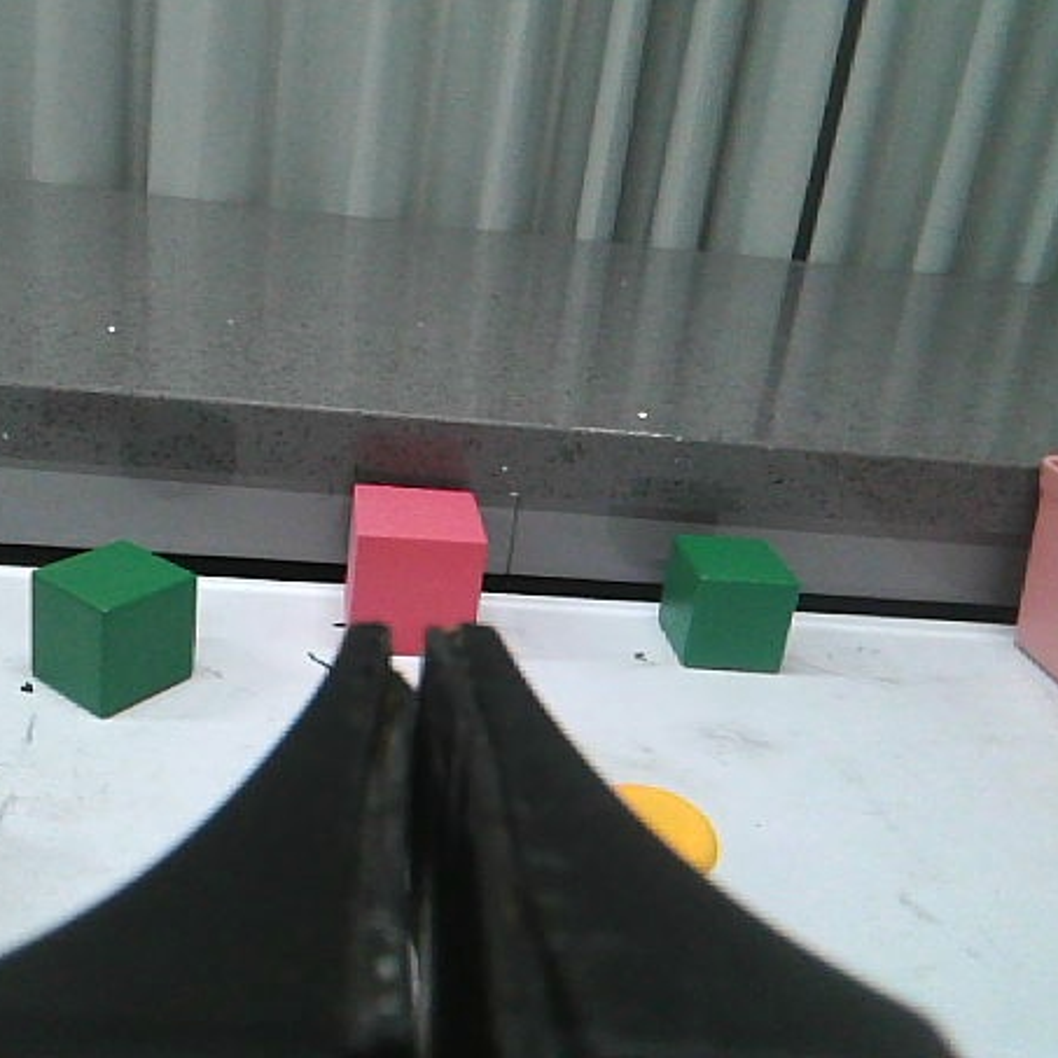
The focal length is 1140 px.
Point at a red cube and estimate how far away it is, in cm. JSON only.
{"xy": [419, 545], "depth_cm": 51.1}
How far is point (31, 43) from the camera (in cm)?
108.9
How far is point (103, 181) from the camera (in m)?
1.150
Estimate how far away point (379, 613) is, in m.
0.522
